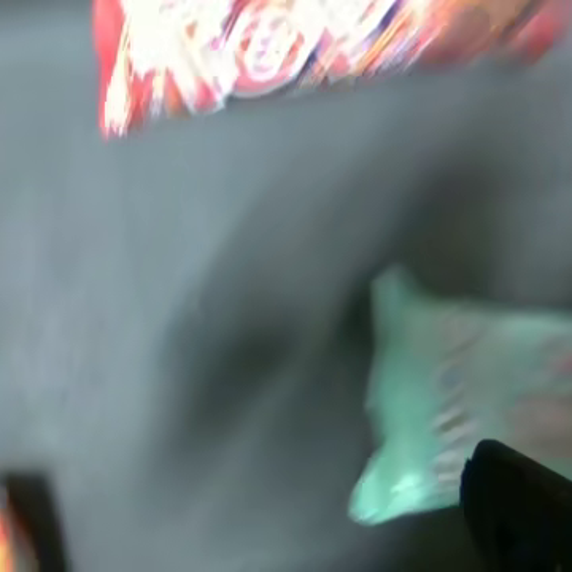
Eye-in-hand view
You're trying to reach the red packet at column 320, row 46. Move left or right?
Right
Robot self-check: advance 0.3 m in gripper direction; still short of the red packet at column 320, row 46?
Nope
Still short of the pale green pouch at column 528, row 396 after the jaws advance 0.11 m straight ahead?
Nope
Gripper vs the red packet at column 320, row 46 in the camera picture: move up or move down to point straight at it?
Up
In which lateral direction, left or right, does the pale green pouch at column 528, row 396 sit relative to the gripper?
Right
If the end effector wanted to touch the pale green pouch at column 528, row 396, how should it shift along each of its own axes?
Right: 0.107 m / down: 0.037 m / forward: 0.068 m
